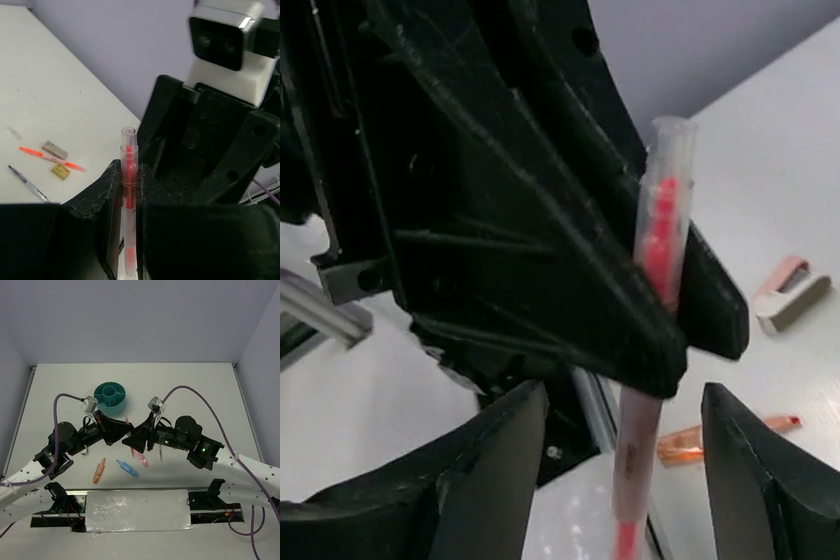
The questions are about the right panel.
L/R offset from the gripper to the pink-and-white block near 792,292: right: 123 mm
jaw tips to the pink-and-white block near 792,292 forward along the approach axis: 222 mm
